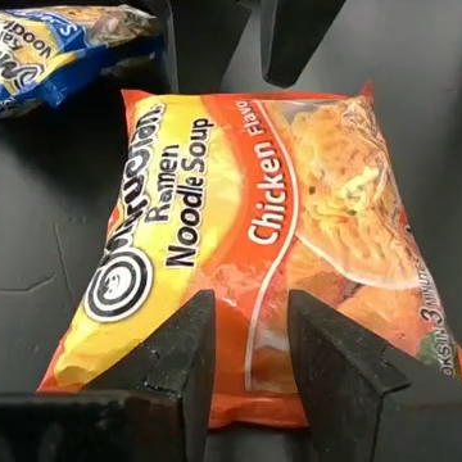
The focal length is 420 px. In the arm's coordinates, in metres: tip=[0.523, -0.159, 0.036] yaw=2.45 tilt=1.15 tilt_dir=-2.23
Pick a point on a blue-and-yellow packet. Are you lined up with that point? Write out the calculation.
Blue-and-yellow packet: pixel (23, 55)
Where the gripper would land if lowered straight down: (252, 307)
Offset right in the image ≈ -0.110 m
Offset up in the image ≈ 0.155 m
Image right, in the arm's axes = (cos(yaw), sin(yaw)) = (cos(2.45), sin(2.45)) = (-0.770, 0.638)
Image up, in the arm's axes = (-sin(yaw), cos(yaw)) = (-0.638, -0.770)
Move = offset right × image right + offset up × image up = -0.110 × (-0.770, 0.638) + 0.155 × (-0.638, -0.770) = (-0.014, -0.190) m
Goal = tip + move = (0.523, -0.159) + (-0.014, -0.190) = (0.509, -0.349) m
Length of the move = √((-0.014)² + (-0.190)²) = 0.191 m
Lined up (within 0.02 m)? 0.191 ≥ 0.02, so no
